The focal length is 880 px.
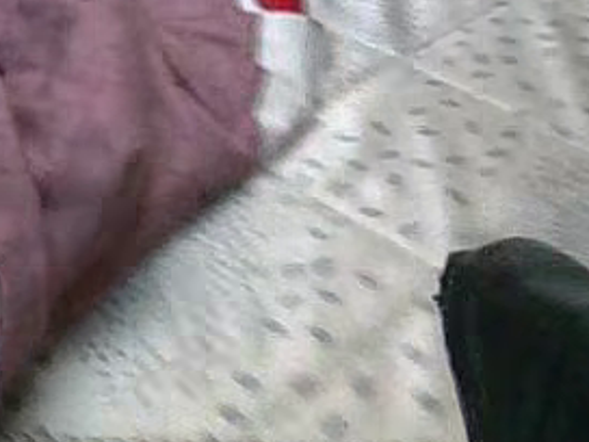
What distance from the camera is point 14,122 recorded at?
240 mm

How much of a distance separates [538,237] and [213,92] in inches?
5.00

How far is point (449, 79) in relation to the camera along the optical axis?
0.404 metres

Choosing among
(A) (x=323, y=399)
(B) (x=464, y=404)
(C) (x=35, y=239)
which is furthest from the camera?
(A) (x=323, y=399)

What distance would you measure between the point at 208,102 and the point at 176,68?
0.018m

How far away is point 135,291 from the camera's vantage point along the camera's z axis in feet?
0.945

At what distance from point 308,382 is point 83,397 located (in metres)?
0.067

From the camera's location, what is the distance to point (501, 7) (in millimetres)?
456

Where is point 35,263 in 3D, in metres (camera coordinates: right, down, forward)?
(-0.067, 0.011, 0.224)

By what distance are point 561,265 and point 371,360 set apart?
0.190 m

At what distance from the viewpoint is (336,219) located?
1.076 ft

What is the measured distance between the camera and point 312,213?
1.077 ft

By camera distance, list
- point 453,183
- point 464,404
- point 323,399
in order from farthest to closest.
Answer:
point 453,183
point 323,399
point 464,404

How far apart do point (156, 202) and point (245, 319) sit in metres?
0.047

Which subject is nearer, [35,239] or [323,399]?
[35,239]

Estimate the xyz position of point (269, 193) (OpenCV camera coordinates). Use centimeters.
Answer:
(-1.0, -1.0, 33.4)

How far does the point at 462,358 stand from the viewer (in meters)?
0.105

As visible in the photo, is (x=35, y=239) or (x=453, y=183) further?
(x=453, y=183)

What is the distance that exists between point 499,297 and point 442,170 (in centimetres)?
26.6

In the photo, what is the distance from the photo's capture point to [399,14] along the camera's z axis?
0.444 metres

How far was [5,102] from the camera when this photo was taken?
243 millimetres

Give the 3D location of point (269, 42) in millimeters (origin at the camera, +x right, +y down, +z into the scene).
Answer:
(-11, -74, 371)
